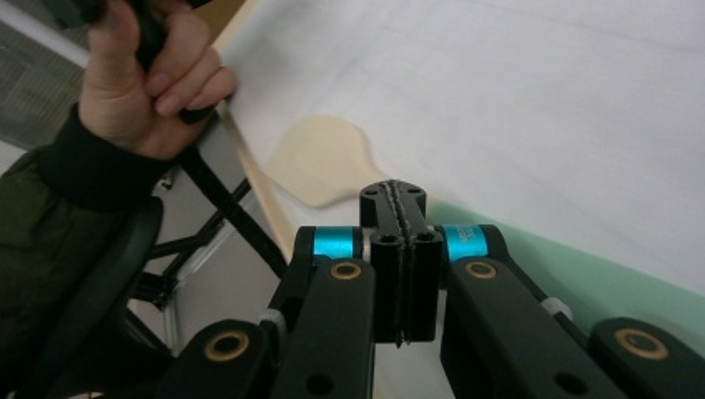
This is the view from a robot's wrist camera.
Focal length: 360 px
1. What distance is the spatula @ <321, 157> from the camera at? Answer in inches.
Roughly 6.7 inches.
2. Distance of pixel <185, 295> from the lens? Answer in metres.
Roughly 1.419 metres.
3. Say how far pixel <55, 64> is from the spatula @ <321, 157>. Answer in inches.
Roughly 113.3 inches.
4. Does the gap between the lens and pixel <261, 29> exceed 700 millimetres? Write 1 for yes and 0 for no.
0
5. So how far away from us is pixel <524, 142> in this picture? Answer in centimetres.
Roughly 10.9 centimetres.
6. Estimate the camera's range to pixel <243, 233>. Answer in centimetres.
Roughly 36.3 centimetres.
